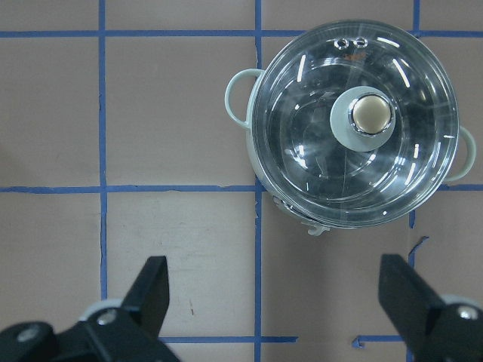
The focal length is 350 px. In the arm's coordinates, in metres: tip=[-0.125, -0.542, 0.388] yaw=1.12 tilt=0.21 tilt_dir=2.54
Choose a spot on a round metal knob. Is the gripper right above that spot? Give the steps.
Round metal knob: pixel (371, 111)
Where the gripper would land: (253, 205)
Gap right in the picture ≈ 0.112 m
Gap up in the picture ≈ 0.105 m
Picture right, in the arm's axes = (cos(yaw), sin(yaw)) = (cos(1.12), sin(1.12)) = (0.436, 0.900)
Picture up, in the arm's axes = (-sin(yaw), cos(yaw)) = (-0.900, 0.436)
Move = gap right × picture right + gap up × picture up = 0.112 × (0.436, 0.900) + 0.105 × (-0.900, 0.436) = (-0.046, 0.147) m
New position = tip + move = (-0.125, -0.542) + (-0.046, 0.147) = (-0.171, -0.395) m
Distance to move = √((-0.046)² + 0.147²) = 0.154 m
Lined up (within 0.02 m)? 0.154 ≥ 0.02, so no
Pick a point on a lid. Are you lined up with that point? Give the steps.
Lid: pixel (355, 121)
Where the gripper would land: (253, 205)
Gap right in the picture ≈ 0.096 m
Gap up in the picture ≈ 0.095 m
Picture right, in the arm's axes = (cos(yaw), sin(yaw)) = (cos(1.12), sin(1.12)) = (0.436, 0.900)
Picture up, in the arm's axes = (-sin(yaw), cos(yaw)) = (-0.900, 0.436)
Move = gap right × picture right + gap up × picture up = 0.096 × (0.436, 0.900) + 0.095 × (-0.900, 0.436) = (-0.044, 0.128) m
New position = tip + move = (-0.125, -0.542) + (-0.044, 0.128) = (-0.169, -0.414) m
Distance to move = √((-0.044)² + 0.128²) = 0.135 m
Lined up (within 0.02 m)? 0.135 ≥ 0.02, so no
